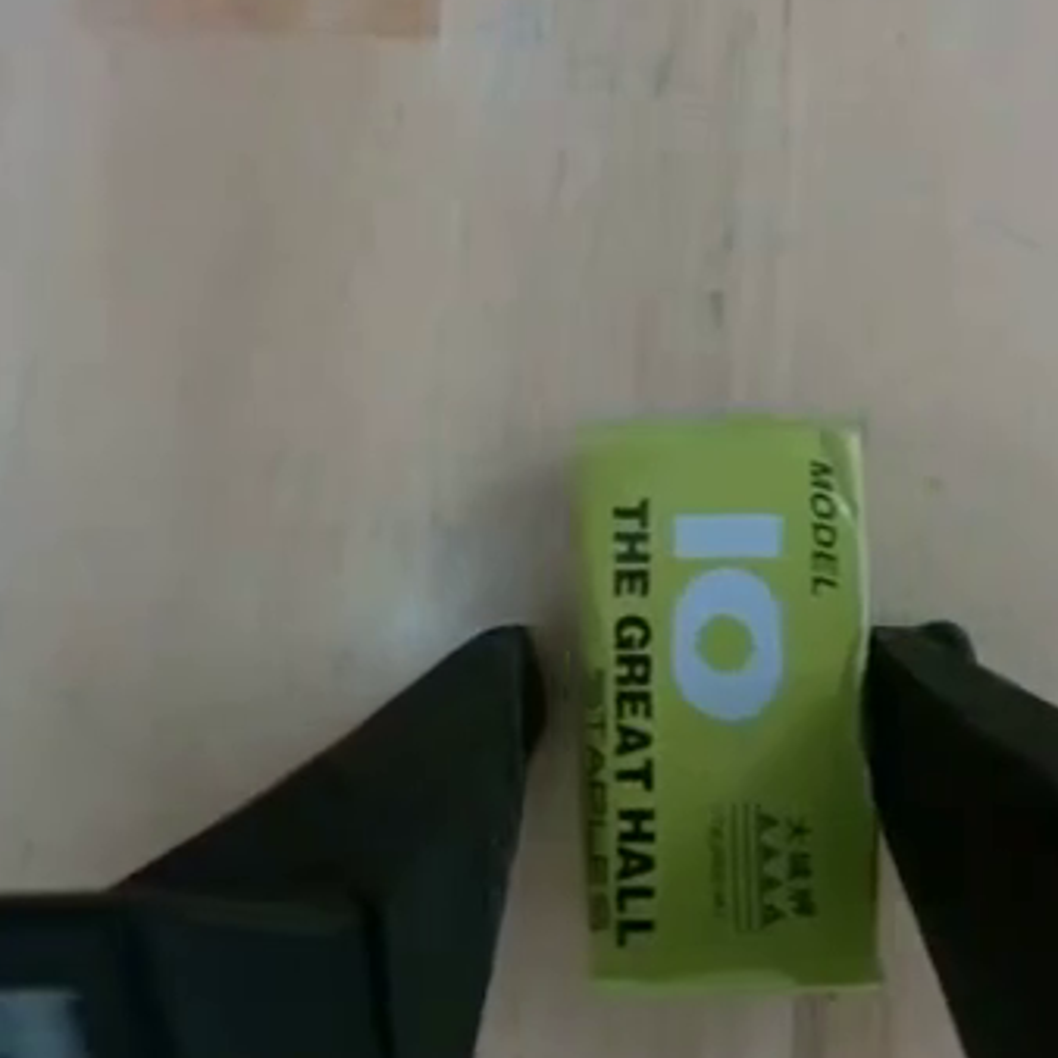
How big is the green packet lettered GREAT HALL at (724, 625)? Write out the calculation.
Physical size ≈ 5.1 cm
Edge pixels: (718, 420), (735, 986)
Size in pixels = √((735 - 718)² + (986 - 420)²) = 566 px
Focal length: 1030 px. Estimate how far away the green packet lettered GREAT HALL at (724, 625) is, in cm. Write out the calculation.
Depth = focal length × physical size / size in pixels = 1030 × 5.1 / 566 = 9.3 cm
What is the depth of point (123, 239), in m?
0.109
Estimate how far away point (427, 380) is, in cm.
10.7
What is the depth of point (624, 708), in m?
0.092
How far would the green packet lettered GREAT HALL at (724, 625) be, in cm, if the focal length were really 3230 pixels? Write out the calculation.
Depth = focal length × physical size / size in pixels = 3230 × 5.1 / 566 = 29.1 cm
